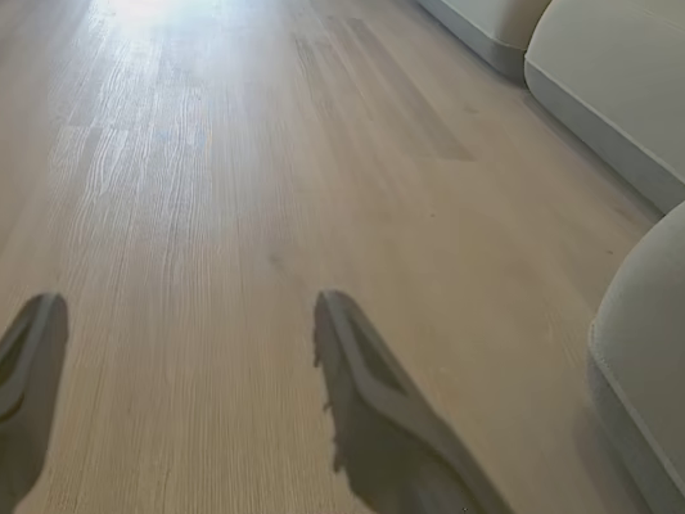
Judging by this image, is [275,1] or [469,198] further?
[275,1]

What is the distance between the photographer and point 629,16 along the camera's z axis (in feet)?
4.711

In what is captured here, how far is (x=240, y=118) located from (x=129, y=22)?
0.775 metres

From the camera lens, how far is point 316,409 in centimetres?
75.3

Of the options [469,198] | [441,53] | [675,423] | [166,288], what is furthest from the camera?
[441,53]

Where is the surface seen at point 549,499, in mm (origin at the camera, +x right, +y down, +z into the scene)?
(213, 257, 732)

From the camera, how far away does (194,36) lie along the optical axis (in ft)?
6.063

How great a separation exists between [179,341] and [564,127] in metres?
1.275

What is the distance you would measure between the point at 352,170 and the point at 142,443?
78.1 centimetres

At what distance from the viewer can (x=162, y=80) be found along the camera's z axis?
151.5 centimetres

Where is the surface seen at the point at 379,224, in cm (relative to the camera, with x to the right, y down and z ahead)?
(5.9, -5.7, 113.2)

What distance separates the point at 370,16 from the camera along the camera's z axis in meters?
2.392

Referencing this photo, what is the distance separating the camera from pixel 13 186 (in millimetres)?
990

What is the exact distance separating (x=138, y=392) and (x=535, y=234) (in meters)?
0.794

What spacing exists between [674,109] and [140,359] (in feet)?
3.524

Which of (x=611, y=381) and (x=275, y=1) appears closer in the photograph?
(x=611, y=381)

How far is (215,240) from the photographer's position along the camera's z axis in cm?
98.6

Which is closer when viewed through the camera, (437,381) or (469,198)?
(437,381)

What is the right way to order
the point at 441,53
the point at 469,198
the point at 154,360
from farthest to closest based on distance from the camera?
the point at 441,53 > the point at 469,198 > the point at 154,360

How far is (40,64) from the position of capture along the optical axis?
1466 mm

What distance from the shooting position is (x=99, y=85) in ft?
4.658

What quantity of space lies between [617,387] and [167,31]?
1614 millimetres

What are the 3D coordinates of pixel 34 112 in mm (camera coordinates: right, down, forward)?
(-652, -308, 1239)
